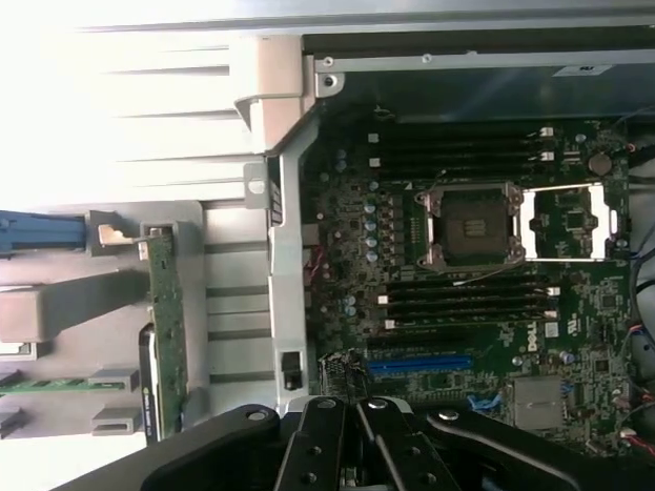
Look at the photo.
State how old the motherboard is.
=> The motherboard's age can't be told from the photo.
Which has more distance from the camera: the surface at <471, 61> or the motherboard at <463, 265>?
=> motherboard at <463, 265>
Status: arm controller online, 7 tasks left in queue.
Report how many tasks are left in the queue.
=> 7 tasks
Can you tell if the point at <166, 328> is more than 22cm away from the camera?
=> Yep
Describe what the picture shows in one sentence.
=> A black gripper reaches over an open computer case with a green circuit board inside, next to a grey holder with another green board standing in it.
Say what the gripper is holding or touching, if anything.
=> Unclear; something dark and textured is at its tips.
